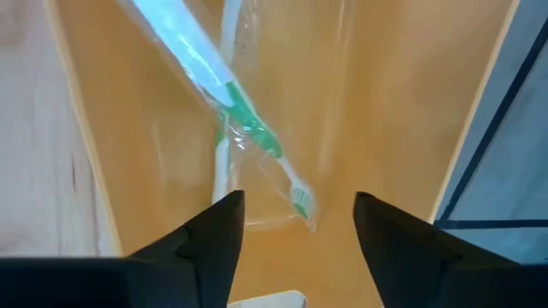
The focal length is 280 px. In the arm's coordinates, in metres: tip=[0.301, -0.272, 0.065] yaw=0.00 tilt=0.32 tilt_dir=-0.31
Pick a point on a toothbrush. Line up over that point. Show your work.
Toothbrush: pixel (164, 20)
Going straight down, the gripper lands at: (258, 138)
Gap right in the picture ~ -0.043 m
Gap up in the picture ~ 0.064 m
Picture right, in the arm's axes = (cos(yaw), sin(yaw)) = (cos(0.00), sin(0.00)) = (1.000, 0.000)
Picture up, in the arm's axes = (-sin(yaw), cos(yaw)) = (0.000, 1.000)
Move = gap right * picture right + gap up * picture up = -0.043 * (1.000, 0.000) + 0.064 * (0.000, 1.000) = (-0.043, 0.064) m
Goal = tip + move = (0.301, -0.272) + (-0.043, 0.064) = (0.258, -0.208) m
Length of the move = sqrt((-0.043)**2 + 0.064**2) = 0.077 m
Lined up before the move (within 0.02 m)? 0.077 >= 0.02, so no
